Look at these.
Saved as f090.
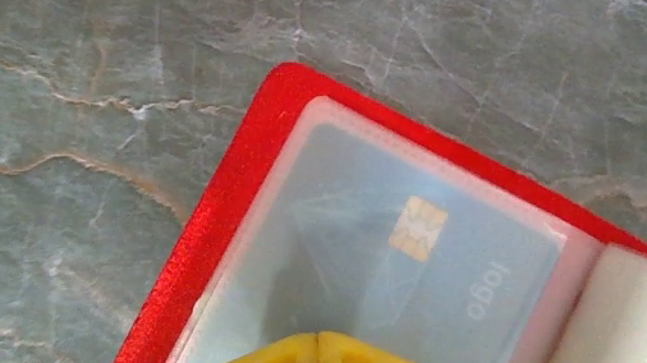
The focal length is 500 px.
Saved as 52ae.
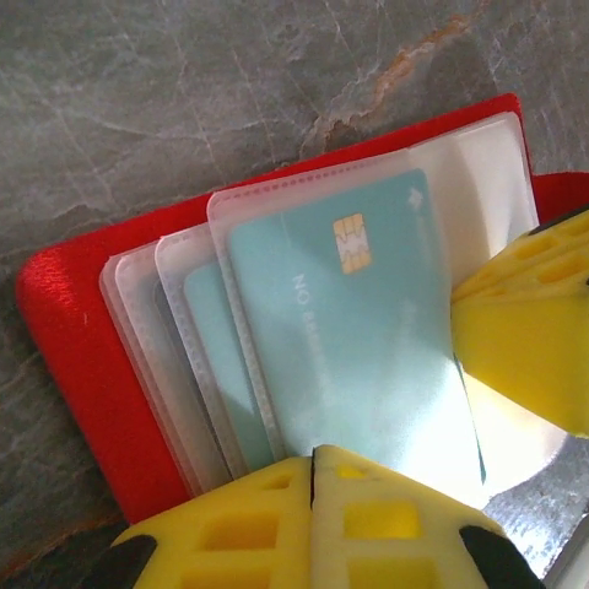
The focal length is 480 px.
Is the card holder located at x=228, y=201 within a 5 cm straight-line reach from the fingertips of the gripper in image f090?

Yes

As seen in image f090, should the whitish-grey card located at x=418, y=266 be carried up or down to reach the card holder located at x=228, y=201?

Up

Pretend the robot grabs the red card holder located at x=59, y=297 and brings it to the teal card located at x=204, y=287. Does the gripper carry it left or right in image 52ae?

Right

